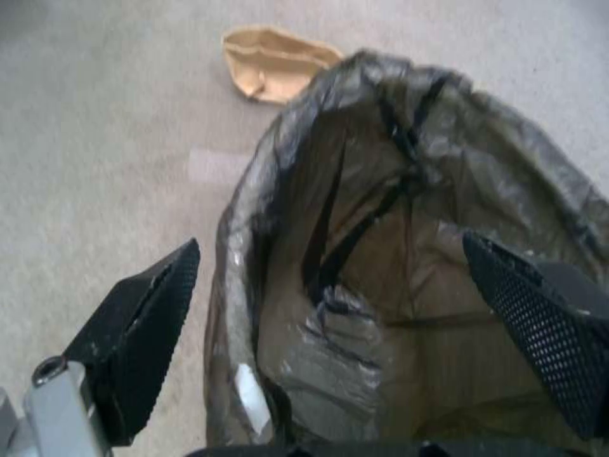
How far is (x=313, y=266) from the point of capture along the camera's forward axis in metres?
0.401

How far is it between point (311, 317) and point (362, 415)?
0.348 ft

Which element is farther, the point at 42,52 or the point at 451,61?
the point at 451,61

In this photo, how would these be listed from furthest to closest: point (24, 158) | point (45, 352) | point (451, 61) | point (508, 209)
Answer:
1. point (451, 61)
2. point (24, 158)
3. point (45, 352)
4. point (508, 209)

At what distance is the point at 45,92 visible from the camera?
0.454 meters

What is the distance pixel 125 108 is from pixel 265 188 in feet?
1.240

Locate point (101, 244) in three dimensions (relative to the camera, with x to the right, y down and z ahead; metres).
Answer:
(-0.249, 0.012, 0.388)

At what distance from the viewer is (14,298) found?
0.346 metres

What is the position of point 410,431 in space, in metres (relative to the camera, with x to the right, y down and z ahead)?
(0.128, 0.178, 0.372)

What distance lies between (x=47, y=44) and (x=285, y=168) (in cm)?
50.4

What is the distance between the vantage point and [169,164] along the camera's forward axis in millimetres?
452

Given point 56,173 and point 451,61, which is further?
point 451,61

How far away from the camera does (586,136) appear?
2.306 feet

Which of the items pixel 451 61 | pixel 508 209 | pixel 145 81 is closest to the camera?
pixel 508 209

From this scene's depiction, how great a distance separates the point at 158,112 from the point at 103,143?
0.084 m

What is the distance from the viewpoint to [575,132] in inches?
27.59

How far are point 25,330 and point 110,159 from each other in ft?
0.609

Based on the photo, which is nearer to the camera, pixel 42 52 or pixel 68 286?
pixel 68 286

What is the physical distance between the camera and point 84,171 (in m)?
0.419

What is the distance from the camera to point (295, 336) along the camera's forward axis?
0.391 m

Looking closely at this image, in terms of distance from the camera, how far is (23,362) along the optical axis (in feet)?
1.069

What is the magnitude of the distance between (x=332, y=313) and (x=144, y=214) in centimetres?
26.5

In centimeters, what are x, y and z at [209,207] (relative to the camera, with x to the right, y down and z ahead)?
(-13.0, -2.4, 43.7)
